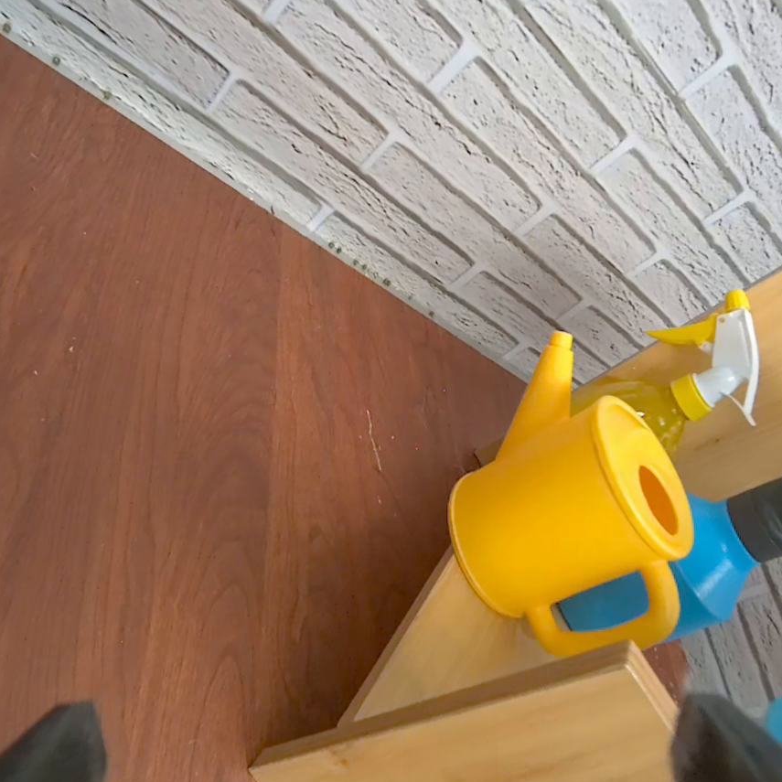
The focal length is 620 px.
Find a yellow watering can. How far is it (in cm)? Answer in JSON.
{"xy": [569, 517], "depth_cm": 34.9}
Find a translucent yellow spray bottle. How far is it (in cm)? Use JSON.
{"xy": [679, 402], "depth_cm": 45.7}
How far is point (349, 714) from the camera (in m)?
0.295
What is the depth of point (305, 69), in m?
0.507
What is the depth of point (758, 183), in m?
0.617
